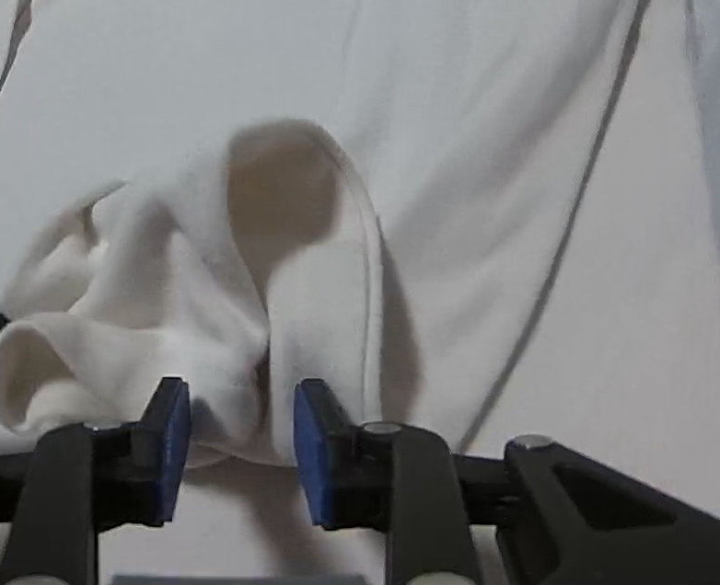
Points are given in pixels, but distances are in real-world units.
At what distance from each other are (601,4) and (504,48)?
0.139 feet

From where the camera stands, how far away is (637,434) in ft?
0.549

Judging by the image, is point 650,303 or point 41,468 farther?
point 650,303

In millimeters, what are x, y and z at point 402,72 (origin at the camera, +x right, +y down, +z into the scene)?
(18, -83, 255)

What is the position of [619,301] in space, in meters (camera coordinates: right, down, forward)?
(0.073, 0.003, 0.186)

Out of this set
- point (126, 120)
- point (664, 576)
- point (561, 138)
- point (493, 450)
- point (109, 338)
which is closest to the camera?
point (664, 576)

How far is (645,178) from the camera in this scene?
200 millimetres

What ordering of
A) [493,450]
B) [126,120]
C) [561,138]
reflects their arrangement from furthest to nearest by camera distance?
[126,120], [561,138], [493,450]

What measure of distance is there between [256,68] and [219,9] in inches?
2.37

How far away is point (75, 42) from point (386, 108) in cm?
21.5

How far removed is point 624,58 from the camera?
8.85 inches

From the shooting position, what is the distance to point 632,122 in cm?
21.1

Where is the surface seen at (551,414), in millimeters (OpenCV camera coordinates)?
(52, 33, 178)

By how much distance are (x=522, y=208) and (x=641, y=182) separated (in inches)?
1.54

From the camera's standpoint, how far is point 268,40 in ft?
0.953

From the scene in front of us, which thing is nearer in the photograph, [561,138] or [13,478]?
[13,478]

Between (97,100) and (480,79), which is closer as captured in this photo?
(480,79)

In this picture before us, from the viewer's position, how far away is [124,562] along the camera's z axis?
18.8 centimetres

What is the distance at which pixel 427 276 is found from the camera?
0.684ft

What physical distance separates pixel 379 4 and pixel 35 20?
0.828ft

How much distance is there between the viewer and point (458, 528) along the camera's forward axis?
0.074m

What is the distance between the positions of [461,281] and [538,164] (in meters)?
0.047

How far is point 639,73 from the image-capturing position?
0.219m
